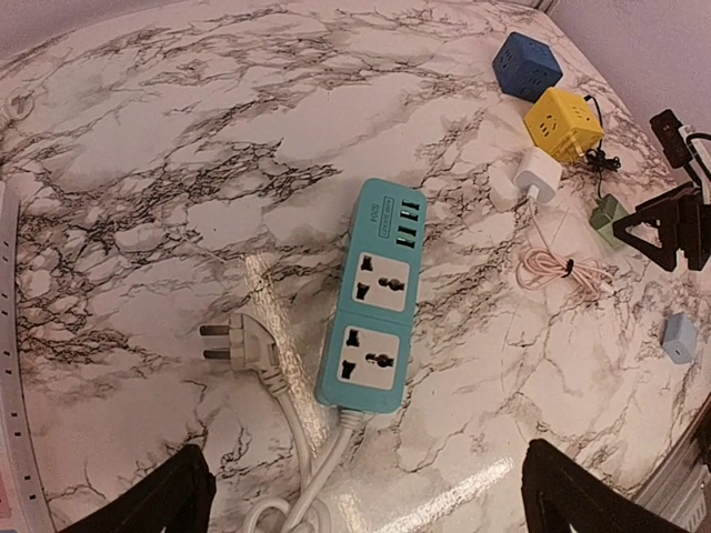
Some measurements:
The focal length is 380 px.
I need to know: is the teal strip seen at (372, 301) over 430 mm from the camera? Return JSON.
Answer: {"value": false}
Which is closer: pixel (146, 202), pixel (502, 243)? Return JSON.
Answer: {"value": "pixel (146, 202)"}
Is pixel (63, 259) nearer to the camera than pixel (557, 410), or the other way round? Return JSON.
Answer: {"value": "pixel (63, 259)"}
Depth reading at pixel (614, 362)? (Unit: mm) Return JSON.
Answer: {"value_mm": 296}
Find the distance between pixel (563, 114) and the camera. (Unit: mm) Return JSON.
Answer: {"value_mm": 323}
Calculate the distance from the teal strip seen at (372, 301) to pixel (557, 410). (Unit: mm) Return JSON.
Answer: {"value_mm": 183}
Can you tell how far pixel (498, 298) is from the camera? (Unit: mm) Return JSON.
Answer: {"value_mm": 289}
